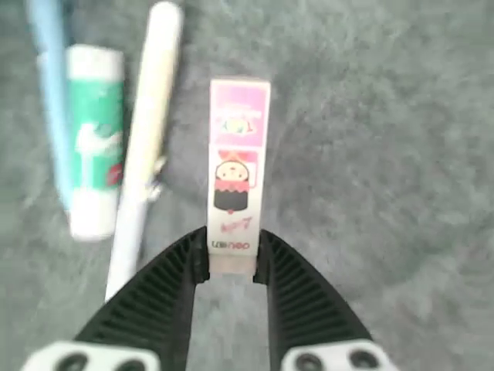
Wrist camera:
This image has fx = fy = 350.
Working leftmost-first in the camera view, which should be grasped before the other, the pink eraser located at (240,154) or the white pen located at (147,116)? the white pen
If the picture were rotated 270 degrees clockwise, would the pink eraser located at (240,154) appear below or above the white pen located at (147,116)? above
